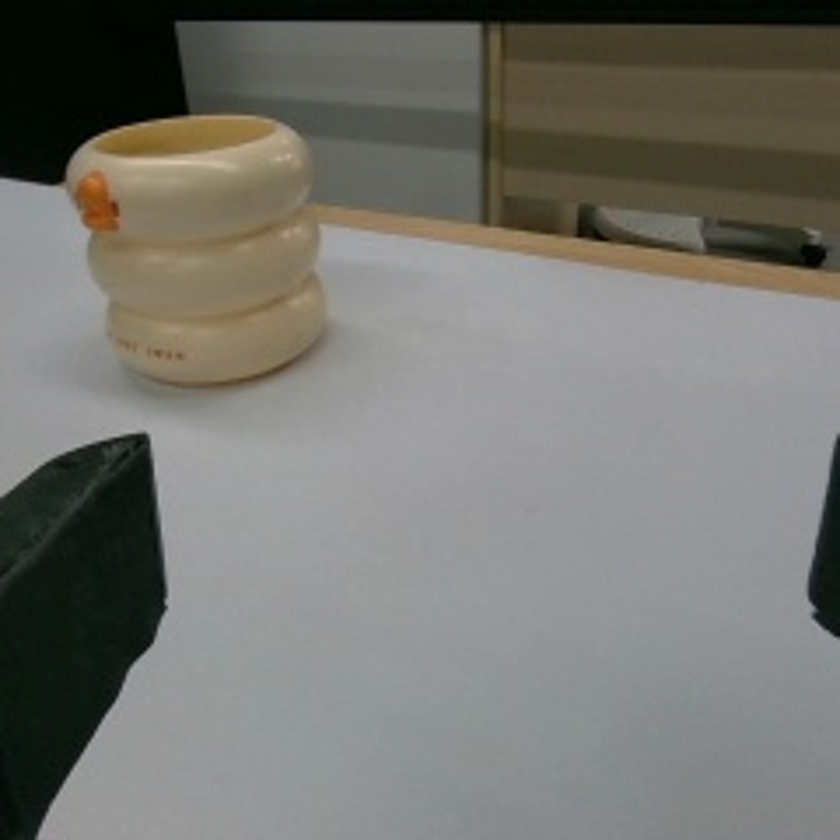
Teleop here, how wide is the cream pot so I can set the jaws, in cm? Around 9.7 centimeters across.
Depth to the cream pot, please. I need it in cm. Depth: 30.5 centimeters.
